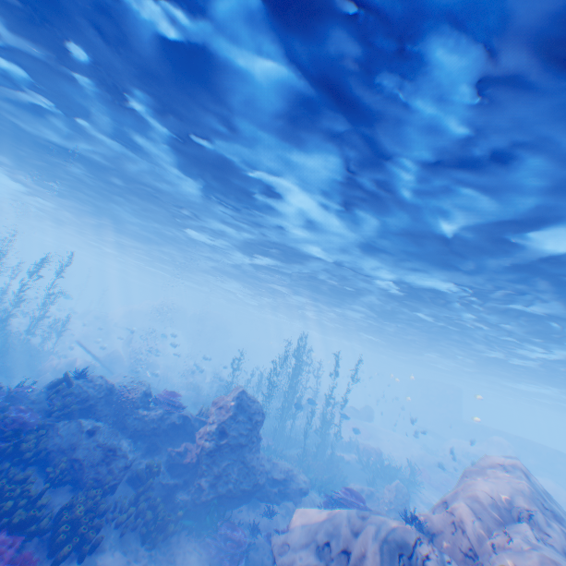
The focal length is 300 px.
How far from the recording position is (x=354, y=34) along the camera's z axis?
5811 millimetres

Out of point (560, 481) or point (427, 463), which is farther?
point (560, 481)

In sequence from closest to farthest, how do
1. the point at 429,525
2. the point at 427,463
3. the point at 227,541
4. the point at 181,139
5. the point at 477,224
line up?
the point at 429,525
the point at 227,541
the point at 477,224
the point at 181,139
the point at 427,463

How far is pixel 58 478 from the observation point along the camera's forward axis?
848cm

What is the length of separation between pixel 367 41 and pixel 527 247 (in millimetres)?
9119

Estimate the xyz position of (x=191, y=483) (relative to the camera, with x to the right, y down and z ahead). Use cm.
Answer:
(-334, 728, 1076)

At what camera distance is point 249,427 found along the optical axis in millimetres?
11521

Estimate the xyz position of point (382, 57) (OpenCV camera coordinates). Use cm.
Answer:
(204, -462, 605)

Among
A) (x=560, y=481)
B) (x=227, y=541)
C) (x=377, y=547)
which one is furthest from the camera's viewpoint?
(x=560, y=481)

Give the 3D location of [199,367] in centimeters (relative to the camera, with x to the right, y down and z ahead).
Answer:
(-673, 685, 2380)

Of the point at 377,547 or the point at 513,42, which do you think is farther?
the point at 377,547

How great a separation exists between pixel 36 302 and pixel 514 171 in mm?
51611

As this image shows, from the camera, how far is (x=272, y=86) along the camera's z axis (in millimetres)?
7536

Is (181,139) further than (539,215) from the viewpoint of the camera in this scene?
Yes

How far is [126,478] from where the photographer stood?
399 inches

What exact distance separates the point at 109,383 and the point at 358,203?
1243 centimetres

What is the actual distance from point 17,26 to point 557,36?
13071 millimetres

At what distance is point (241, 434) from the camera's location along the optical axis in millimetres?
11167

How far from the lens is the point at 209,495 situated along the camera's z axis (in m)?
9.96

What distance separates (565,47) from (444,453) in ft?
123

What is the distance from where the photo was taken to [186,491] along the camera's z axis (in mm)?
10267

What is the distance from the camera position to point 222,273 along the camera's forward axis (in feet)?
107

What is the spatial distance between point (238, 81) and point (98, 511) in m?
11.9
